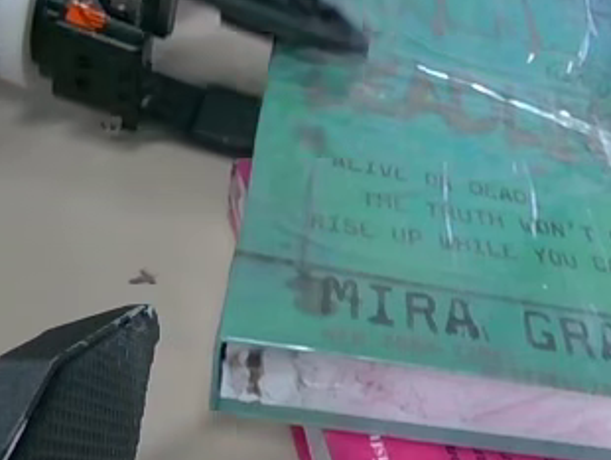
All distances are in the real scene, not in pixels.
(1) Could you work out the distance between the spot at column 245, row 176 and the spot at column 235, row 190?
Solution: About 11 millimeters.
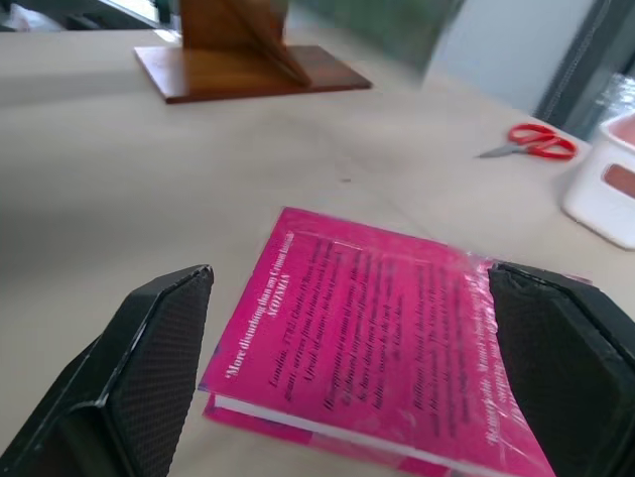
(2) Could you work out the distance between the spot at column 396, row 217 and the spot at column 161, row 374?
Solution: About 298 millimeters.
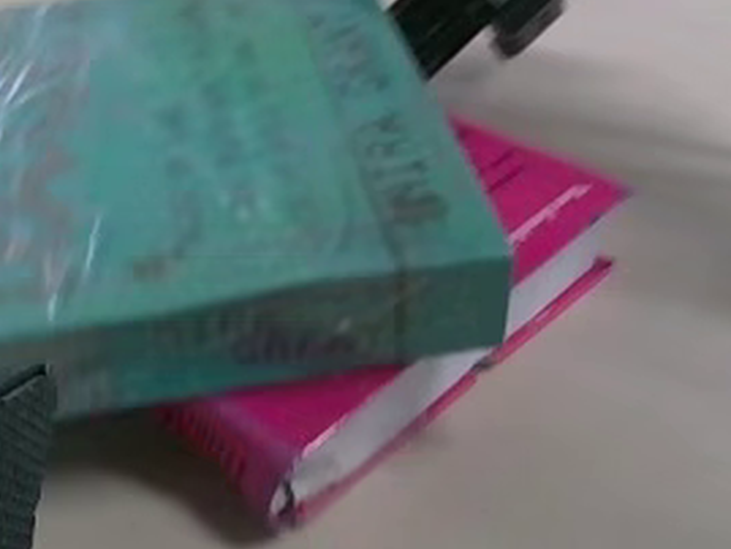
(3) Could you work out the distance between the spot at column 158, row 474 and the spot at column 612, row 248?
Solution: About 169 millimeters.
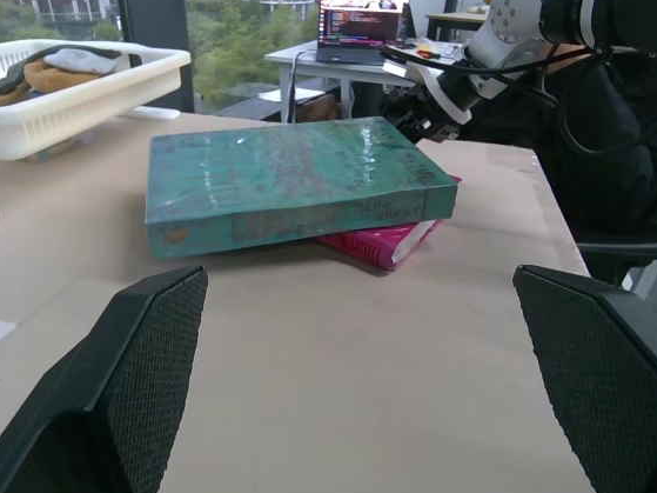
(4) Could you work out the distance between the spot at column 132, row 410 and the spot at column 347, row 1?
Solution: About 1516 millimeters.
